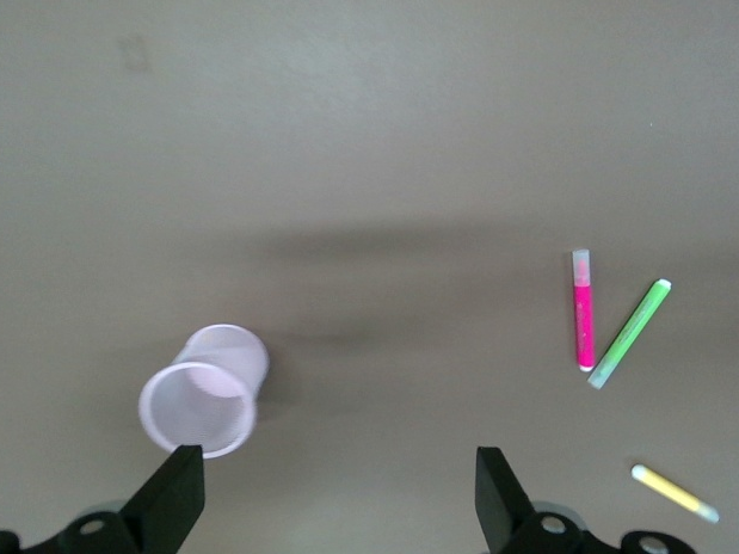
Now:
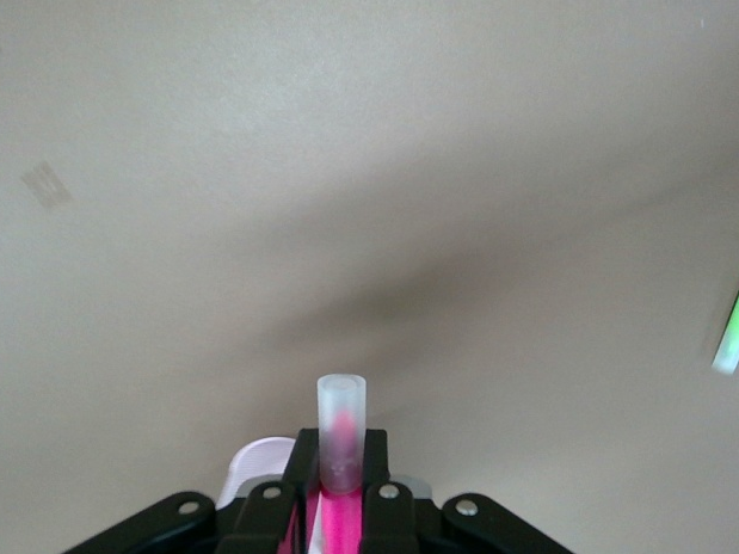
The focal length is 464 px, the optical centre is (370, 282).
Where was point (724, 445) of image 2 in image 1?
[573, 444]
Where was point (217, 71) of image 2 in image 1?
[303, 19]
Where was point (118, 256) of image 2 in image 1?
[169, 130]
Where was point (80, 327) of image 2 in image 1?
[113, 177]
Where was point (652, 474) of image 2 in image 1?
[516, 451]
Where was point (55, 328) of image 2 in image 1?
[91, 170]
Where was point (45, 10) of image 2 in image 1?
out of view
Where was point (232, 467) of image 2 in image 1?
[194, 335]
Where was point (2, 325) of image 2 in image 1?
[48, 151]
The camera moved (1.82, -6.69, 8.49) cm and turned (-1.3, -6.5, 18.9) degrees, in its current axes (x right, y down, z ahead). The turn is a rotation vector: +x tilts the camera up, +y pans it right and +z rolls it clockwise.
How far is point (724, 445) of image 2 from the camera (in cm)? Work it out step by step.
Match in image 1: (573, 444)
Lens distortion: small
With the camera's turn undone = (573, 444) rotated by (1.3, 6.5, -18.9) degrees = (680, 355)
Shift in y = 355 - 445 = -90 px
Pixels from centre = 355 - 282 = 73 px
Depth = (focal length * move down - pixels from centre * move ahead) / shift = (464 * (-6.69) - 73 * 8.49) / (-90) = (-3104.16 - 619.77) / (-90) = -3723.93 / (-90) = 41.4 cm
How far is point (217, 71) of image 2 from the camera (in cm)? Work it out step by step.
Match in image 1: (303, 19)
Lens distortion: small
With the camera's turn undone = (303, 19) rotated by (1.3, 6.5, -18.9) degrees = (272, 38)
Shift in x = 272 - 217 = 55 px
Pixels from centre = 272 - 370 = -98 px
Depth = (focal length * move right - pixels from centre * move ahead) / shift = (464 * 1.82 - (-98) * 8.49) / 55 = (844.48 - (-832.02)) / 55 = 1676.5 / 55 = 30.5 cm
